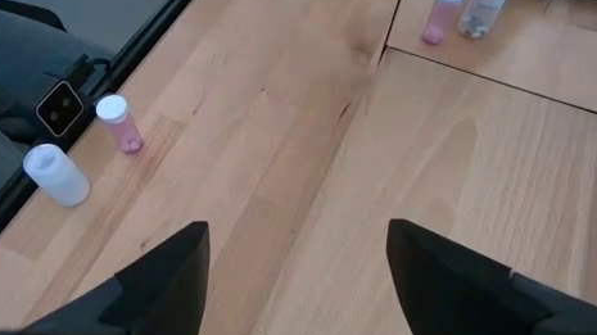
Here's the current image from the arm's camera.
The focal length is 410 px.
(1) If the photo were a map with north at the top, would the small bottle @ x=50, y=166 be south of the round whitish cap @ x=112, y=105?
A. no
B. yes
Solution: B
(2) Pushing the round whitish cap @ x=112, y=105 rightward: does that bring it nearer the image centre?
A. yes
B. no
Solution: A
